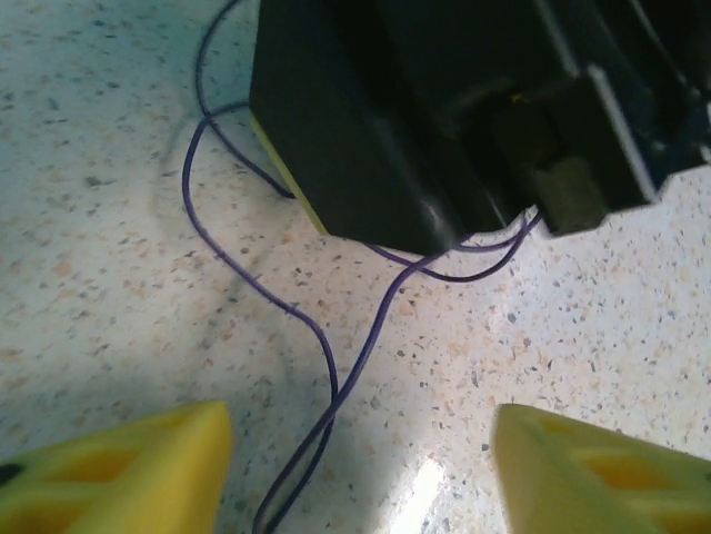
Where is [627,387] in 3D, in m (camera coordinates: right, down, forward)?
(0.104, 0.046, 0.164)

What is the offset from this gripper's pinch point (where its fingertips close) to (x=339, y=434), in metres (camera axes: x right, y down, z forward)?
(-0.006, 0.014, 0.031)

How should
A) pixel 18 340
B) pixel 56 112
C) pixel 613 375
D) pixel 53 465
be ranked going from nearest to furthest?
pixel 53 465, pixel 18 340, pixel 56 112, pixel 613 375

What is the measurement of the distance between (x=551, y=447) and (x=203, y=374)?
0.087 m

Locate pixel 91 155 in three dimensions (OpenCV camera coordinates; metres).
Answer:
(-0.078, -0.033, 0.127)

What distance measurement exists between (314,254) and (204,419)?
0.227 feet

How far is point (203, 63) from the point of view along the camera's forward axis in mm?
149

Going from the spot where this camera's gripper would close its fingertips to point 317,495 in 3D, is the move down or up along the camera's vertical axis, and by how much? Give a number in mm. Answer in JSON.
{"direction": "down", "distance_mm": 28}

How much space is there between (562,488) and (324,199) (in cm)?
7.2

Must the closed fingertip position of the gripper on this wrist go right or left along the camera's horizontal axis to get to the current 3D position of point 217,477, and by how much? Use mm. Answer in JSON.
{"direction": "left", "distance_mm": 29}

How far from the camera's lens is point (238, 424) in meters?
0.116

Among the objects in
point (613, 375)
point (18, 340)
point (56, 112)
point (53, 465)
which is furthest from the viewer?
point (613, 375)

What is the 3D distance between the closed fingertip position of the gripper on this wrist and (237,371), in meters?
0.044

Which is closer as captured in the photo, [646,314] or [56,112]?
[56,112]

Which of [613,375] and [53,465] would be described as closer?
[53,465]

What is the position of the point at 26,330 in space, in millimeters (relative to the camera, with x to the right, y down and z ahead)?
(-83, 16, 107)

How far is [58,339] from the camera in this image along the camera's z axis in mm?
109

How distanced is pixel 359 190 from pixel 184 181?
69 millimetres

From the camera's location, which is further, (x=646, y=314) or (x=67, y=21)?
(x=646, y=314)

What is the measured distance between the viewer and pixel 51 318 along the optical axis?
0.110m

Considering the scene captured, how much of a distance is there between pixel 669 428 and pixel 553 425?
0.124 meters

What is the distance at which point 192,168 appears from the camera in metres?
0.136

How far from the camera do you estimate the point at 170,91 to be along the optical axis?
142 millimetres

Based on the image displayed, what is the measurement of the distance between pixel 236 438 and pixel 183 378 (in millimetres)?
21

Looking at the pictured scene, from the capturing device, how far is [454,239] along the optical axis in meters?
0.082

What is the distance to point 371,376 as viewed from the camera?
0.133 metres

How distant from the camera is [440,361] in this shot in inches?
5.59
